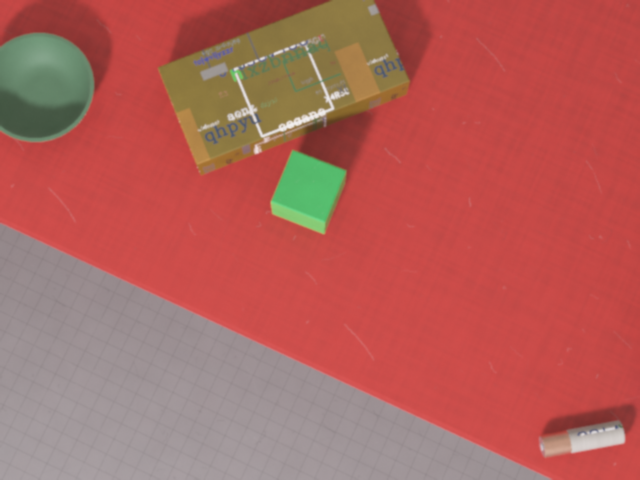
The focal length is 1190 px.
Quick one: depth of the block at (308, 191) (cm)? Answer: Approx. 95.0 centimeters.
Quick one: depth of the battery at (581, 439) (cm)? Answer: Approx. 94.2 centimeters.
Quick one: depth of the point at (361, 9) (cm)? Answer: Approx. 98.9 centimeters.
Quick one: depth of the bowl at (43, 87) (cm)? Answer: Approx. 100.9 centimeters.
